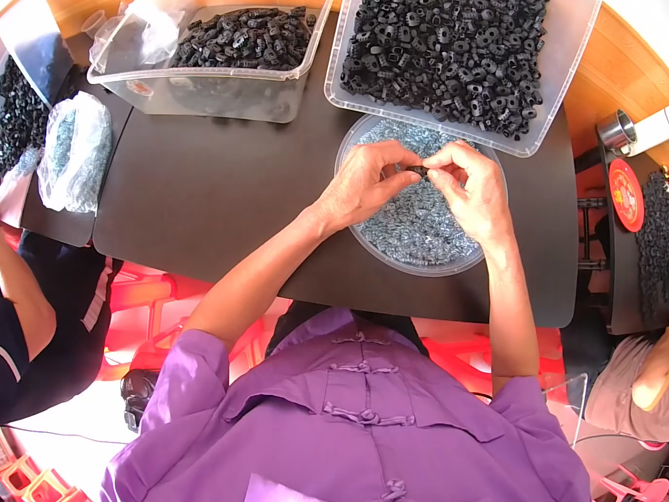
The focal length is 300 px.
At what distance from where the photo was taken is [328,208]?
0.939 feet

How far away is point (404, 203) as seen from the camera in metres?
0.363

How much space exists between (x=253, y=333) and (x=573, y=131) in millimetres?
1189

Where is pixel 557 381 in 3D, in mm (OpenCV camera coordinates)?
(686, 419, 666)

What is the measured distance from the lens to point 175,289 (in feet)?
3.528

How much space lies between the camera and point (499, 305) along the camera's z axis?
0.293 meters

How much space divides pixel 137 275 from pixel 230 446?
1.032 metres

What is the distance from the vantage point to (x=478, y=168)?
24.8 cm

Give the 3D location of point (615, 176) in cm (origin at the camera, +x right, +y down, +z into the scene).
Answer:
(64.4, -16.7, 43.3)

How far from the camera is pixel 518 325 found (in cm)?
27.8

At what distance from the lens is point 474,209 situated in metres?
0.256

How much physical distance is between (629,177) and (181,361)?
36.83 inches

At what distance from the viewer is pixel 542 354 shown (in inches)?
35.61

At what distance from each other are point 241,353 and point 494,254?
2.666 feet

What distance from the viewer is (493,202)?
0.247 m

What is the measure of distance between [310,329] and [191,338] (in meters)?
0.271

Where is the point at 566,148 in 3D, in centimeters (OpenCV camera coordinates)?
(44.9, -19.9, 42.0)
